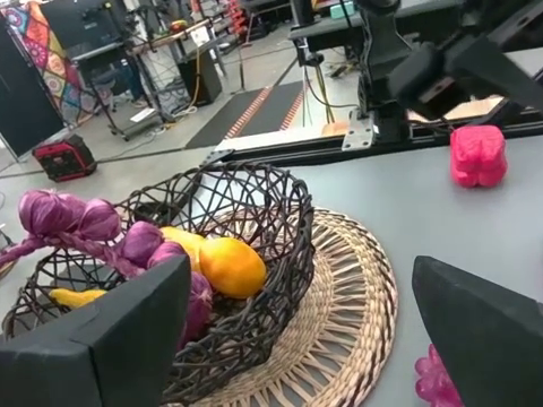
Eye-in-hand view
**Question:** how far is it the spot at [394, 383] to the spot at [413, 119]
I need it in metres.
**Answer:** 0.455 m

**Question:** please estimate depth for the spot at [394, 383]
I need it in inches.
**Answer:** 11.8 in

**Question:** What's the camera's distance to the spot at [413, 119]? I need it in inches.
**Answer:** 24.4 in

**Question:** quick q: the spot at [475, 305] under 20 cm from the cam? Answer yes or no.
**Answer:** yes

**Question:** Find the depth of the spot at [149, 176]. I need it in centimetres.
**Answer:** 297.6 cm

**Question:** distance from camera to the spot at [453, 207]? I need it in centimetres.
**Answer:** 45.4 cm

